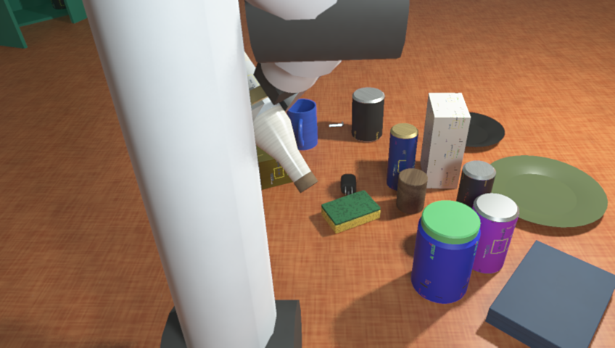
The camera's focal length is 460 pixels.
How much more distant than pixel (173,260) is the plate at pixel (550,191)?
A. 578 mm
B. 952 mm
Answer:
A.
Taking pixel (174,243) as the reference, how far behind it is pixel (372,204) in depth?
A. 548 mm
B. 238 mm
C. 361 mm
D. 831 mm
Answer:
A.
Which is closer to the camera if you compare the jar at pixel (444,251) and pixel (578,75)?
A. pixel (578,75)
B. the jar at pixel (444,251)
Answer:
B.
